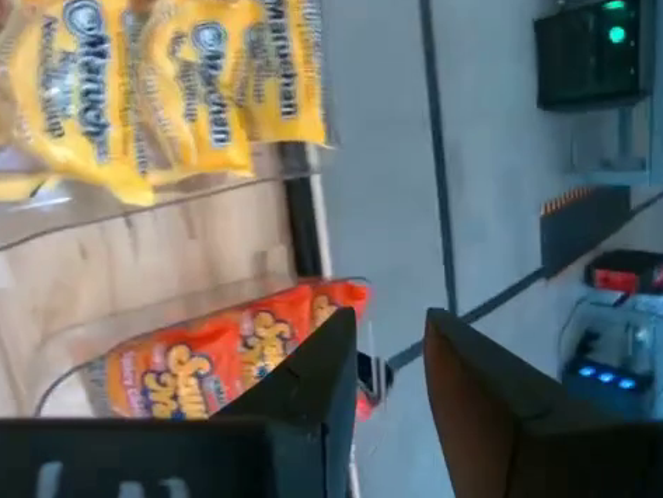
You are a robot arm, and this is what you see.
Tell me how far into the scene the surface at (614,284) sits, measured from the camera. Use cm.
281.9 cm.
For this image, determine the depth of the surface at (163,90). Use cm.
30.7 cm.
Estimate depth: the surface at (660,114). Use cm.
197.0 cm.
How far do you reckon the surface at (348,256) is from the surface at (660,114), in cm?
161.2 cm.
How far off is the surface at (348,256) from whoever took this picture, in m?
1.597 m.
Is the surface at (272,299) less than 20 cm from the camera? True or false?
False.
